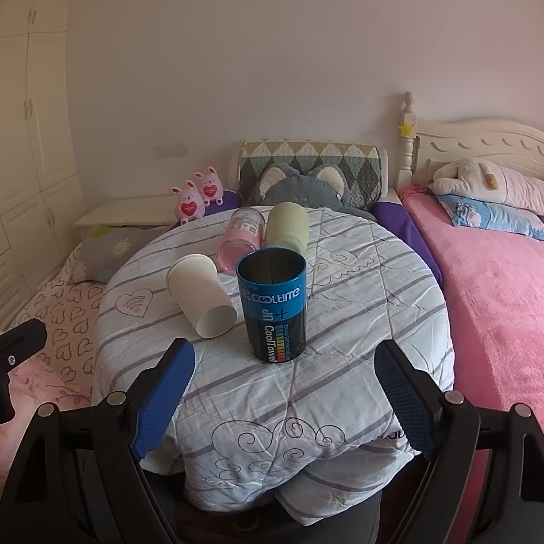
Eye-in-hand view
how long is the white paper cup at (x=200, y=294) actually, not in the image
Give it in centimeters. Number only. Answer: 11.0
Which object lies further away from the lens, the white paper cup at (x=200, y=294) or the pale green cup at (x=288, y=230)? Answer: pale green cup
